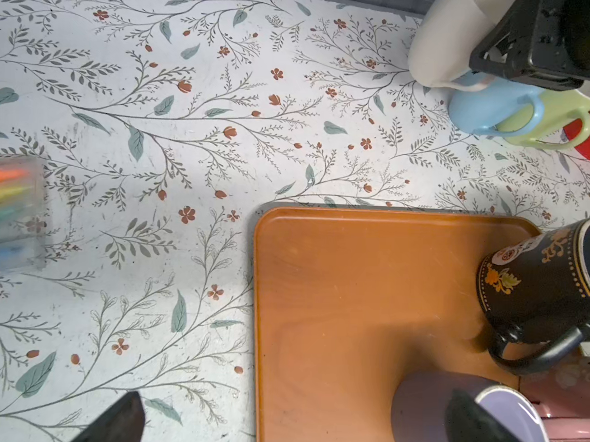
- Is the handle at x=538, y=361 closest to the left or right edge of the photo?
- Right.
- Would the lavender mug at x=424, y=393 appear on the left or right if this photo were shown mirrored?
- Left.
- In image terms, which way, left or right, should the gripper shift to go from the lavender mug over to the handle?
- Right.
